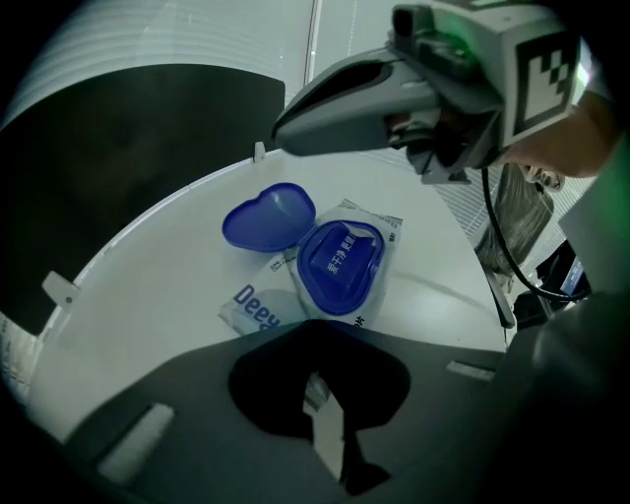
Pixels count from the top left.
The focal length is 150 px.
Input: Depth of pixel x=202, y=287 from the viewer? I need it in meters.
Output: 0.121m from the camera.
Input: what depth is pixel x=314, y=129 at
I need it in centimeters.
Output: About 6.4cm.
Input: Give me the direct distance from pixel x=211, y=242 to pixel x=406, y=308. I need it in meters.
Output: Looks like 0.229m.
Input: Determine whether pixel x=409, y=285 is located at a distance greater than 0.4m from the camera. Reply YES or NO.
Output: NO
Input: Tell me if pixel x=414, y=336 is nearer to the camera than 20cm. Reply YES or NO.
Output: YES
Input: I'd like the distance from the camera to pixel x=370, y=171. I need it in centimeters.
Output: Looks like 39.2cm.
